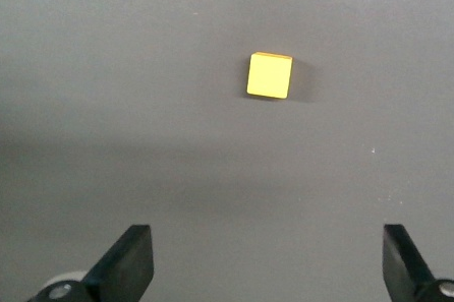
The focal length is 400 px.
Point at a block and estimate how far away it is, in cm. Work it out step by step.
Location: (270, 69)
Opposite edges: (266, 95), (272, 54)
Size in the image = sqrt((272 - 266)^2 + (95 - 54)^2) = 41 px
Real size ≈ 5.3 cm
Depth = focal length * real size / size in the image = 400 * 5.3 / 41 = 51.7 cm
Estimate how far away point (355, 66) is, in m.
0.538
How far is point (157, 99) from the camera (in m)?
0.552
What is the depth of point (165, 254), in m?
0.587
